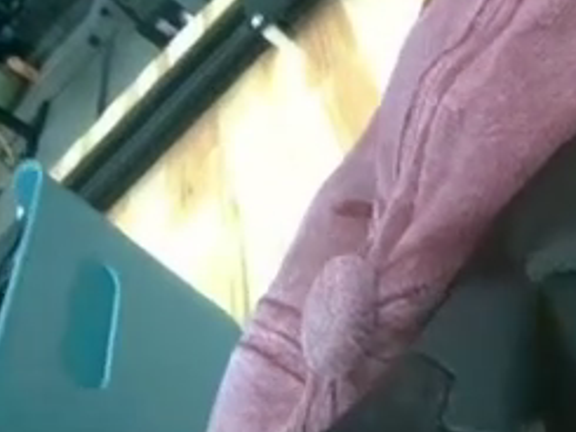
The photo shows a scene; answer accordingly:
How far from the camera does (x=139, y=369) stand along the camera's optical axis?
28.7 cm

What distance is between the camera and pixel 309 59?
1.613 feet

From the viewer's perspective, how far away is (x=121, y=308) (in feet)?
0.986

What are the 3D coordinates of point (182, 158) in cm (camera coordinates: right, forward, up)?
(-7.1, 56.6, 4.1)

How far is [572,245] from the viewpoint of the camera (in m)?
0.097

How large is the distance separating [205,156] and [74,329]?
0.272 m

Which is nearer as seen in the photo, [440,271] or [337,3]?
[440,271]

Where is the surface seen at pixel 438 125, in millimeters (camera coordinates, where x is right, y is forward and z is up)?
(21, 106, 13)

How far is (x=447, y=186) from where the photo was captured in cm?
9.9

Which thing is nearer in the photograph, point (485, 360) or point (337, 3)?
point (485, 360)

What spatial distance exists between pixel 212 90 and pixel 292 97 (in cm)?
11.0

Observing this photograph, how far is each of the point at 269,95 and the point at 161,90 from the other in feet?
0.453

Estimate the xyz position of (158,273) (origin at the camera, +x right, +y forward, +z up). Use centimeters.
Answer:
(-5.1, 33.9, -2.3)

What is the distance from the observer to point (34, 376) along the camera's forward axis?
0.249m

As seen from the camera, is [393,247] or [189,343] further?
[189,343]

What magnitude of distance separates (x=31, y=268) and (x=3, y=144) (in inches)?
178.54

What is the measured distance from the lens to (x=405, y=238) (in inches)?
3.99

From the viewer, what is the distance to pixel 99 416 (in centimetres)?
26.0

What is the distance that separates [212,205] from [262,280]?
0.342 feet

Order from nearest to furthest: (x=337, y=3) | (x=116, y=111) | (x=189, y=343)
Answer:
1. (x=189, y=343)
2. (x=337, y=3)
3. (x=116, y=111)

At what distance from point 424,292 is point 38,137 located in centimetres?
457.9

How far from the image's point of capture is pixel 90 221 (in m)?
0.320

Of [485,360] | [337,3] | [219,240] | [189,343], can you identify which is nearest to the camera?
[485,360]
